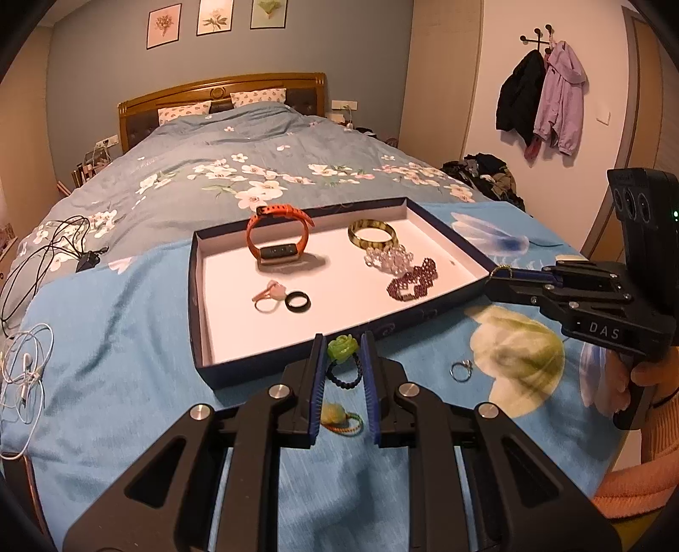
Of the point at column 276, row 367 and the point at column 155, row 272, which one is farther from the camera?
point at column 155, row 272

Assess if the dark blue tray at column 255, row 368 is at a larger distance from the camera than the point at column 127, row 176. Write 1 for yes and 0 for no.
0

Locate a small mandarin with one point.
No small mandarin in this image.

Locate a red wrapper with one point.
Red wrapper not visible.

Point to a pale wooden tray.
Not in frame.

